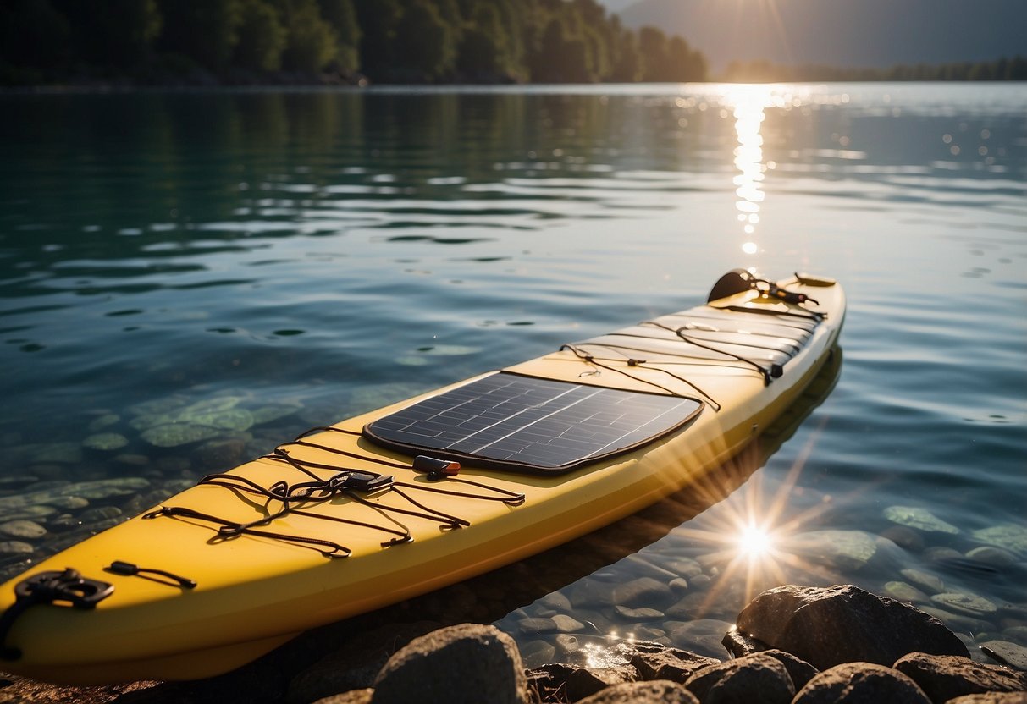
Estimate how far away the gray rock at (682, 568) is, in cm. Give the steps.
Endpoints: (668, 561), (699, 574)
Actual size ≈ 19.9 cm
Size in the image = √((699 - 668)² + (574 - 561)²) = 34 px
Focal length ≈ 930 px
Distance from the camera = focal length × actual size / size in the image = 930 × 19.9 / 34 = 544.3 cm
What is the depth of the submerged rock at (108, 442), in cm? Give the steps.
Endpoints: (82, 442), (128, 441)
Actual size ≈ 34.2 cm
Size in the image = √((128 - 82)² + (442 - 441)²) = 46 px
Distance from the camera = focal length × actual size / size in the image = 930 × 34.2 / 46 = 691.4 cm
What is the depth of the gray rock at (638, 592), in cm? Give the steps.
Endpoints: (611, 596), (673, 592)
Actual size ≈ 35.7 cm
Size in the image = √((673 - 611)² + (596 - 592)²) = 62 px
Distance from the camera = focal length × actual size / size in the image = 930 × 35.7 / 62 = 535.5 cm
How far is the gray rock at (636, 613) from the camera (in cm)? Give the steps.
Endpoints: (615, 613), (664, 616)
Actual size ≈ 27.3 cm
Size in the image = √((664 - 615)² + (616 - 613)²) = 49 px
Distance from the camera = focal length × actual size / size in the image = 930 × 27.3 / 49 = 518.1 cm
